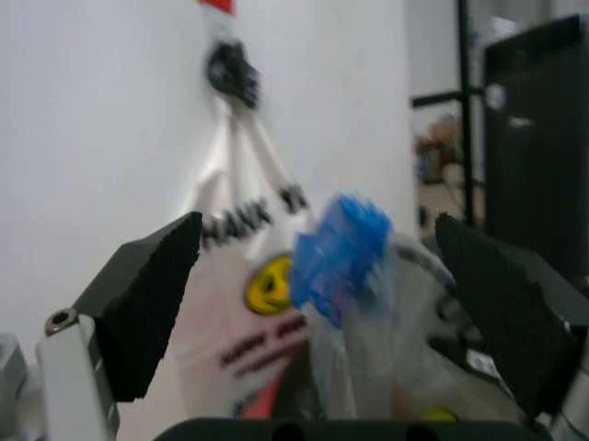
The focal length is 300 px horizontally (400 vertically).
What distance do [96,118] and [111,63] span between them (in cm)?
5.4

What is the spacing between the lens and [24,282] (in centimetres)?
30.8

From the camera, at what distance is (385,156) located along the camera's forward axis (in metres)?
0.701

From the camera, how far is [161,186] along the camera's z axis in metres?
0.389

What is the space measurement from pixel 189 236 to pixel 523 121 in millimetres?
845

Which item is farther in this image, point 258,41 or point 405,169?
point 405,169

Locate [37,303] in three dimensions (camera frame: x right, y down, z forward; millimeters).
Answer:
(-272, 66, 314)

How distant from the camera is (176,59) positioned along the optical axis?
1.303 ft

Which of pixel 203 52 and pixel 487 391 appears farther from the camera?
pixel 203 52

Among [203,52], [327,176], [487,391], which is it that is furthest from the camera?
[327,176]

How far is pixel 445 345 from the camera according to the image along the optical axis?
11.42 inches

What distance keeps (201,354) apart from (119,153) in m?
0.224

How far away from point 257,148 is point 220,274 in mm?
153

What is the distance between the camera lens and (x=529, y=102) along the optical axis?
2.250ft

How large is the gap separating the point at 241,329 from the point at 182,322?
8.3cm

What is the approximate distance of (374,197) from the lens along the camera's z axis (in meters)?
0.679

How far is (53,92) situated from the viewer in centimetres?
31.9

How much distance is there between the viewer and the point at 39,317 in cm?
31.5

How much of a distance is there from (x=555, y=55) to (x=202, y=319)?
835 mm

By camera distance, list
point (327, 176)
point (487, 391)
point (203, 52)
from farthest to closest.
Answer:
1. point (327, 176)
2. point (203, 52)
3. point (487, 391)

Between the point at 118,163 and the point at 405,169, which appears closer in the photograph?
the point at 118,163

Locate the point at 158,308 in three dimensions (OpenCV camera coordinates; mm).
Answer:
(-42, 20, 93)

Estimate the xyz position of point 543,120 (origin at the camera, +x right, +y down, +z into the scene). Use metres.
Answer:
(0.573, -0.172, 0.675)
